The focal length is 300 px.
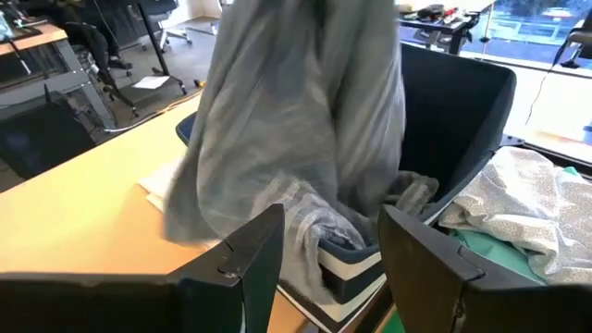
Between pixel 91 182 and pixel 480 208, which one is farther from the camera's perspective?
pixel 91 182

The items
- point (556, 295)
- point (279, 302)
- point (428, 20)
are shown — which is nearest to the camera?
point (556, 295)

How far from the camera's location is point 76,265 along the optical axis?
516 millimetres

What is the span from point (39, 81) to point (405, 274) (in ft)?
9.160

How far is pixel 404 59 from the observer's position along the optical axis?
48.9cm

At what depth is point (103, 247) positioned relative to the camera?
21.20 inches

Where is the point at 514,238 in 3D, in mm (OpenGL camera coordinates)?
(319, -101, -437)

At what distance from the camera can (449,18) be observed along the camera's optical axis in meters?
1.597

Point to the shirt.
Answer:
(296, 139)

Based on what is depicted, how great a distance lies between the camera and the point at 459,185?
25.7 centimetres

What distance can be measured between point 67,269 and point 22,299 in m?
0.618

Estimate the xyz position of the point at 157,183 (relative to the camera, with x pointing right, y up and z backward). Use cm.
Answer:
(-30.3, -3.0, -64.3)

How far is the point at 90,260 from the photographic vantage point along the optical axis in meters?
0.520

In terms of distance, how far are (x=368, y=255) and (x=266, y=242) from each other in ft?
0.518

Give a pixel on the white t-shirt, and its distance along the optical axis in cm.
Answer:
(527, 208), 46.4 cm

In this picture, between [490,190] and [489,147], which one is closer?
[489,147]

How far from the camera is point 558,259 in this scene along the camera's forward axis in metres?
0.415

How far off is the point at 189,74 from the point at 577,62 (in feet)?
9.101

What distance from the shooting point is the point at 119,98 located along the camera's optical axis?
8.230 ft
